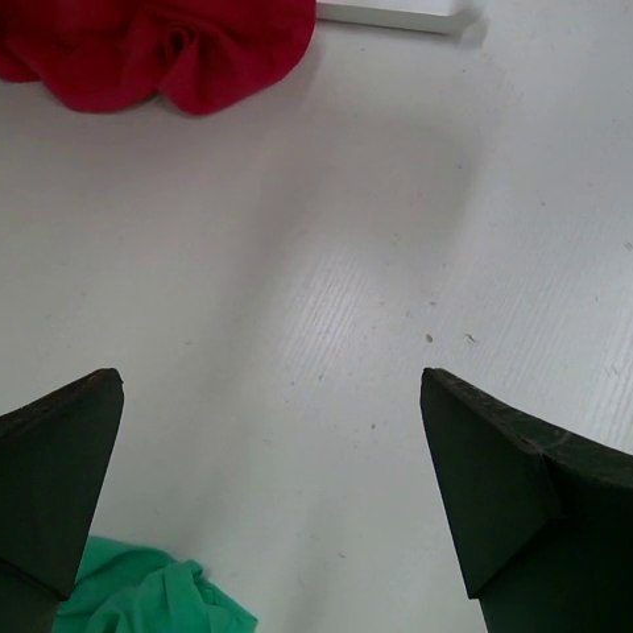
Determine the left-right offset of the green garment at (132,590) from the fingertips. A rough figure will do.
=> 9 centimetres left
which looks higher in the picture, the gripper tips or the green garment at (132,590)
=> the gripper tips
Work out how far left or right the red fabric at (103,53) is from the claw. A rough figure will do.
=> 15 centimetres left
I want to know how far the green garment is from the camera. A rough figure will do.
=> 32 centimetres
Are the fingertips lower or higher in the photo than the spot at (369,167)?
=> lower
